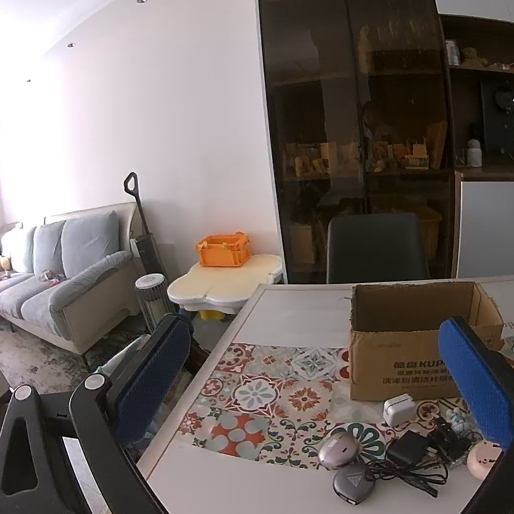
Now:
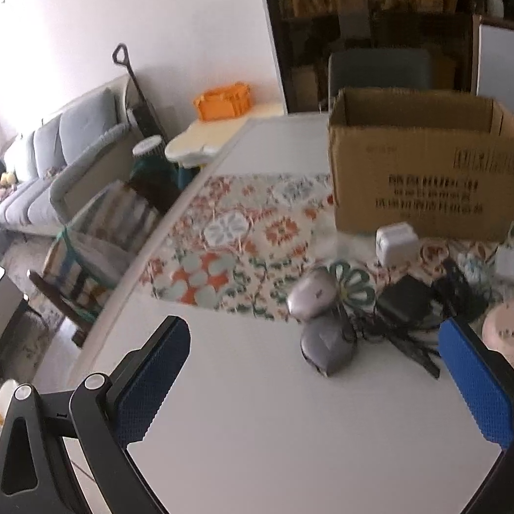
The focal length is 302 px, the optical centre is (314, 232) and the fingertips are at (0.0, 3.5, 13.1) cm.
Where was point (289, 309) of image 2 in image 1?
[320, 460]
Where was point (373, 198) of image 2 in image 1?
[382, 377]
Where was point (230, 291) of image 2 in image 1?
[267, 446]
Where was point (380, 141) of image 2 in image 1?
[389, 340]
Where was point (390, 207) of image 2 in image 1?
[394, 382]
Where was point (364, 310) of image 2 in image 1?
[377, 458]
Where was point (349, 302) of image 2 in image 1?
[365, 453]
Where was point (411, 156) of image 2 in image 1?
[411, 349]
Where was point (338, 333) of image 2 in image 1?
[361, 475]
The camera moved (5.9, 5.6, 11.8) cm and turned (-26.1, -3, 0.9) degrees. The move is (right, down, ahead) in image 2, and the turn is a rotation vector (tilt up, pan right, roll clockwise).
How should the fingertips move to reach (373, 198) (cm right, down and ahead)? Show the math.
Match in image 1: (382, 377)
Lens distortion: too large to triangulate
Depth ≈ 34.4 cm
Right of the camera ≈ 7.0 cm
Down from the camera ≈ -4.0 cm
Offset = (right, down, depth) − fingertips = (7.0, -4.0, 34.4) − (0.0, 3.5, 13.1) = (7.0, -7.5, 21.3) cm
Between the fingers? no
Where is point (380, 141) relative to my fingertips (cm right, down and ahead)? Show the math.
Match in image 1: (389, 340)
Lens distortion: too large to triangulate
Depth ≈ 29.1 cm
Right of the camera ≈ 6.7 cm
Down from the camera ≈ -9.3 cm
Offset = (right, down, depth) − fingertips = (6.7, -9.3, 29.1) − (0.0, 3.5, 13.1) = (6.7, -12.8, 16.0) cm
Between the fingers? no
